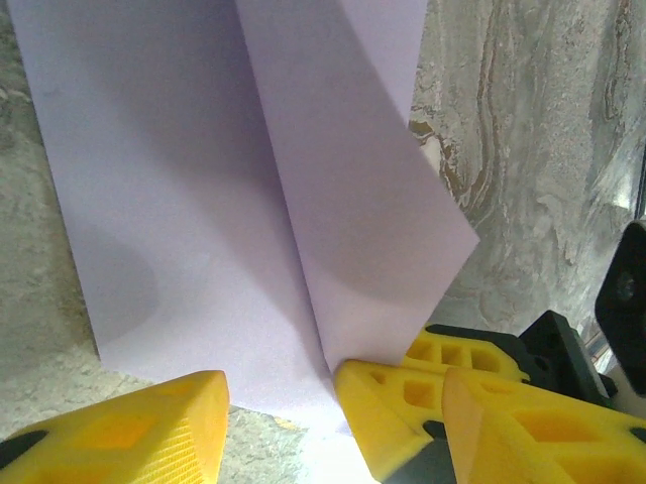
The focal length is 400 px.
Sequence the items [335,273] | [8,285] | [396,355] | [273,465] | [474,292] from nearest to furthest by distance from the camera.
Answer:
[8,285] → [335,273] → [396,355] → [273,465] → [474,292]

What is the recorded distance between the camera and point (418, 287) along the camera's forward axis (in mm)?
111

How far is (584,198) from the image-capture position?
0.881 ft

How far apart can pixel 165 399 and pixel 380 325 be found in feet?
0.23

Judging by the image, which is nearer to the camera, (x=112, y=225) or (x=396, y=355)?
(x=112, y=225)

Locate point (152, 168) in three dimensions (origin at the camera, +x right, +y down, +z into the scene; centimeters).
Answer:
(-3.9, -1.6, 8.7)

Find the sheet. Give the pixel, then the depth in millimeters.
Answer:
[182, 202], 94 millimeters

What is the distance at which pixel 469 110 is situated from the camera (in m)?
0.15

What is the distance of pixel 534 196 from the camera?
0.708 feet

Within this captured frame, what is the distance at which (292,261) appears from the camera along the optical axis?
0.12m

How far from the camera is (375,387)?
5.22 inches

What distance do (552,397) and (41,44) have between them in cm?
11.1

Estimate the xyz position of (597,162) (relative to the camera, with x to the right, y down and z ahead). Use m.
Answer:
(0.176, -0.052, 0.256)

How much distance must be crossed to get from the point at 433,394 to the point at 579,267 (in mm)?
257

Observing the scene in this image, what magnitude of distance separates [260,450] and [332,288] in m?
0.08

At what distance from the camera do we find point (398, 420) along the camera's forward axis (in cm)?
12.3

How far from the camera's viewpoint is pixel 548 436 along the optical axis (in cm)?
7.1

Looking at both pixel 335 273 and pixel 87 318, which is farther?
pixel 335 273
